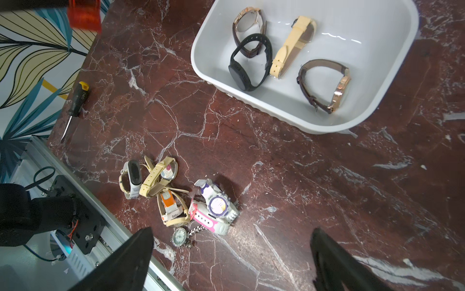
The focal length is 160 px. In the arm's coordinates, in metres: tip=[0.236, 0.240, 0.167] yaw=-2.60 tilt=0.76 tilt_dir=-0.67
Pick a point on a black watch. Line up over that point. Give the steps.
Black watch: at (241, 78)
Going straight down, the gripper lands at: (262, 206)
Gap right in the image ≈ -0.018 m
Gap up in the image ≈ 0.170 m
Image right, in the arm's axes = (cos(yaw), sin(yaw)) = (cos(-2.60), sin(-2.60)) = (-0.857, -0.516)
Image up, in the arm's axes = (-sin(yaw), cos(yaw)) = (0.516, -0.857)
Move = gap right × image right + gap up × image up = -0.018 × (-0.857, -0.516) + 0.170 × (0.516, -0.857) = (0.103, -0.136) m
New position = tip + move = (0.236, 0.240) + (0.103, -0.136) = (0.339, 0.104) m
Distance to move = √(0.103² + (-0.136)²) = 0.171 m
Lined up before the move (within 0.02 m)? 0.171 ≥ 0.02, so no
